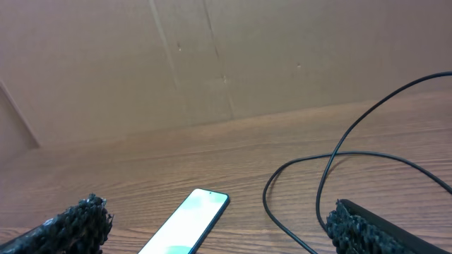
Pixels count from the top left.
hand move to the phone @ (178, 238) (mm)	64 left, 203 down, 150 forward
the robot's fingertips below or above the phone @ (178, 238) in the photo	above
